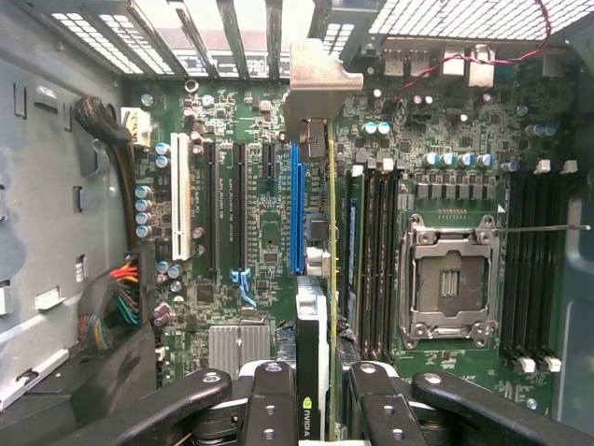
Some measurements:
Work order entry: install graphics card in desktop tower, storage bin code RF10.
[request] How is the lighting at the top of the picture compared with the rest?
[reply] The top is much brighter, with strong light coming through the vents and slot openings in the case.
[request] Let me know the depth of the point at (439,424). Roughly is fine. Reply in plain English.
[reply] Roughly 0.09 metres.
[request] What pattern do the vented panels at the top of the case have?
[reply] A grid of small holes
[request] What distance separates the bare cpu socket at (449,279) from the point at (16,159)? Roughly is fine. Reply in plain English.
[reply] roughly 0.27 metres
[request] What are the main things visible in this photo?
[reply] Motherboard, graphics card, memory slots, CPU socket, cables, gripper fingers, computer case
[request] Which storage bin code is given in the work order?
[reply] The storage bin code is RF10.
